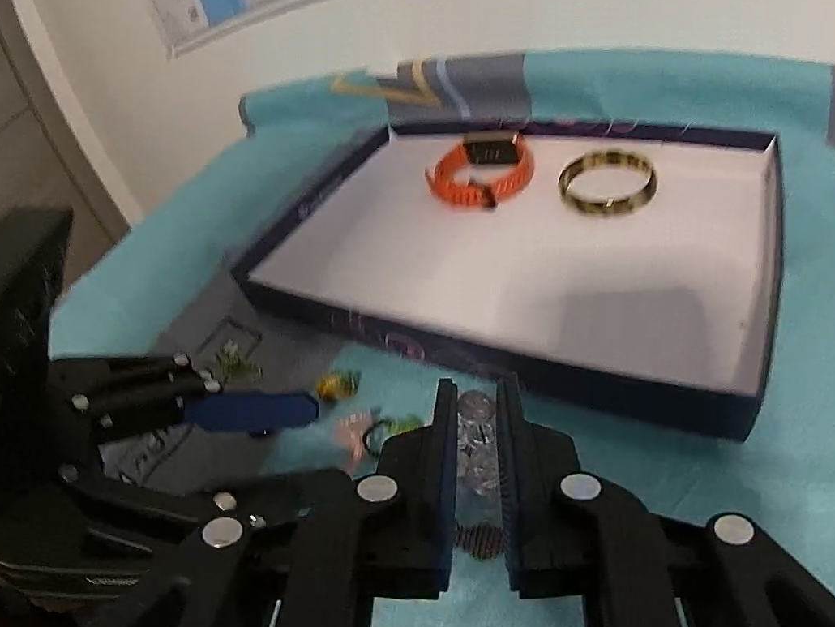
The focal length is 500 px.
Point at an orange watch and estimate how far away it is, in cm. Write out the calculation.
Pixel: (503, 147)
Edge pixels: (438, 197), (526, 143)
Size in the image = sqrt((526 - 438)**2 + (197 - 143)**2) = 103 px
True size ~ 7.0 cm
Depth = focal length * true size / size in the image = 500 * 7.0 / 103 = 34.0 cm
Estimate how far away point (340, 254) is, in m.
0.32
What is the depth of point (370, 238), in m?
0.32
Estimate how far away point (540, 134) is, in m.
0.33
